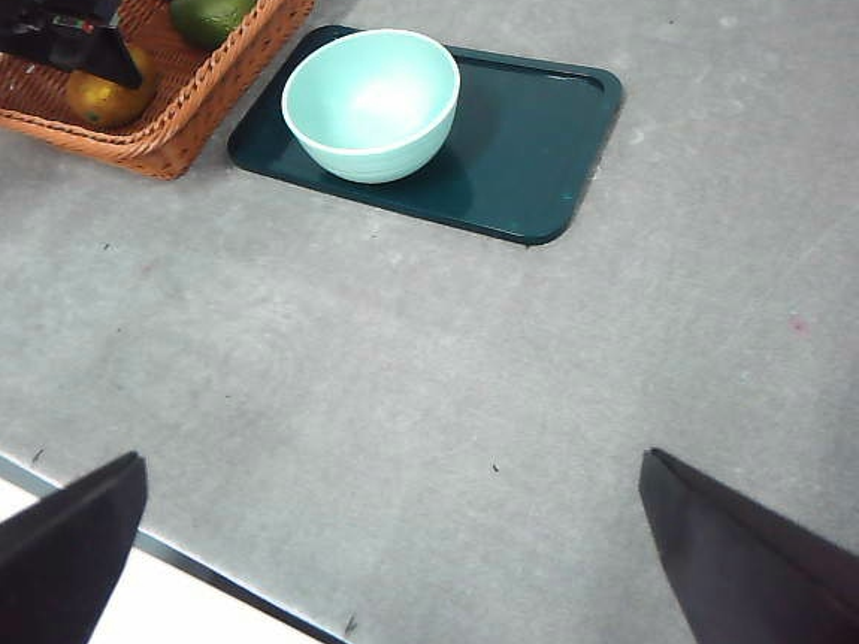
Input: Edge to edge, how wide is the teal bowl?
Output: About 12.0 cm
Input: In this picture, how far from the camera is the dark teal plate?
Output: About 46.5 cm
